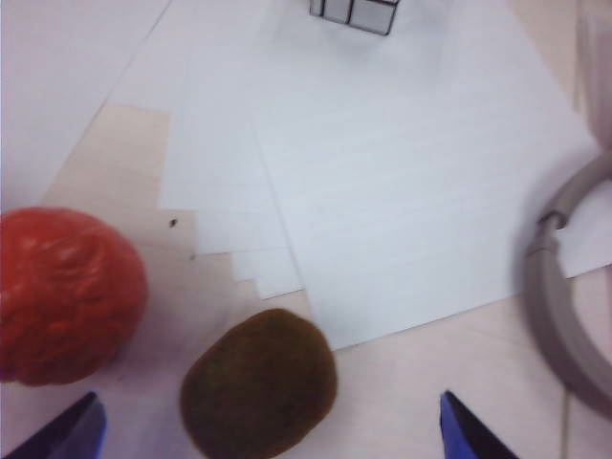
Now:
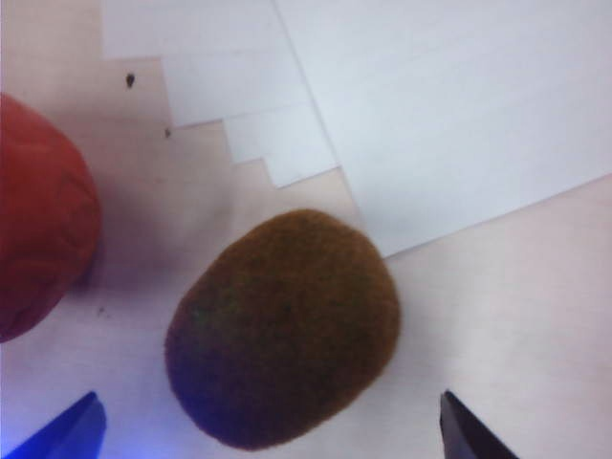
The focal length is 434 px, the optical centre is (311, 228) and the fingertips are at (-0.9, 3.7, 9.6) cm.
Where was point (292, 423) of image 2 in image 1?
[265, 442]
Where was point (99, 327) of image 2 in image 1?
[118, 392]
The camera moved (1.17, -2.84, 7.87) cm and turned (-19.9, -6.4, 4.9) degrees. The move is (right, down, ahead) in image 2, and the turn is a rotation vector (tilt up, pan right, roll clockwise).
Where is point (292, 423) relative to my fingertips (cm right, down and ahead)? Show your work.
In image 1: (265, 442)
Lens distortion: small
With the camera's turn undone = (265, 442) rotated by (19.9, 6.4, -4.9) degrees = (327, 277)
Shift in y = 277 - 423 = -146 px
Pixels from centre = 277 - 228 = 49 px
Depth = (focal length × move down - pixels from centre × move ahead) / shift = (434 × (-2.84) - 49 × 7.87) / (-146) = (-1232.56 - 385.63) / (-146) = -1618.19 / (-146) = 11.1 cm
Right of the camera = (x - centre x) × depth / focal length = (292 - 311) × 11.1 / 434 = -0.5 cm
Down from the camera = (y - centre y) × depth / focal length = (423 - 228) × 11.1 / 434 = 5.0 cm
From the fingertips = (right, down, depth) - fingertips = (-0.5, 5.0, 11.1) - (-0.9, 3.7, 9.6) = (0.4, 1.3, 1.5) cm
If I closed now, would that point be between the fingertips? no
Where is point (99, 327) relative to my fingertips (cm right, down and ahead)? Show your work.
In image 1: (118, 392)
Lens distortion: small
With the camera's turn undone = (118, 392) rotated by (19.9, 6.4, -4.9) degrees = (192, 243)
Shift in x = 192 - 99 = 93 px
Pixels from centre = 192 - 311 = -119 px
Depth = (focal length × move right - pixels from centre × move ahead) / shift = (434 × 1.17 - (-119) × 7.87) / 93 = (507.78 - (-936.53)) / 93 = 1444.31 / 93 = 15.5 cm
Right of the camera = (x - centre x) × depth / focal length = (99 - 311) × 15.5 / 434 = -7.6 cm
Down from the camera = (y - centre y) × depth / focal length = (327 - 228) × 15.5 / 434 = 3.5 cm
From the fingertips = (right, down, depth) - fingertips = (-7.6, 3.5, 15.5) - (-0.9, 3.7, 9.6) = (-6.7, -0.2, 5.9) cm
If I closed now, would that point be between the fingertips? no
